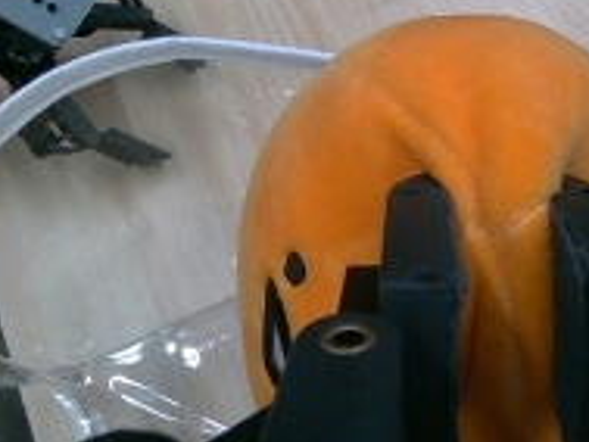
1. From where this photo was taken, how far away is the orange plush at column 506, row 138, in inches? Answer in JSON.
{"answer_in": 4.0}
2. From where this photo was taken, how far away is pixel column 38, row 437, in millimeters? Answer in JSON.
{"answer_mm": 411}
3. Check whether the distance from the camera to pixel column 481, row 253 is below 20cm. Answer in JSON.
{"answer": true}
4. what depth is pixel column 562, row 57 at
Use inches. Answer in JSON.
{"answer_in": 5.0}
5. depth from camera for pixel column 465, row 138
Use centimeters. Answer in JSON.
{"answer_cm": 10.4}
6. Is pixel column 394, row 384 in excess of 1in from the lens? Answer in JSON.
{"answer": true}
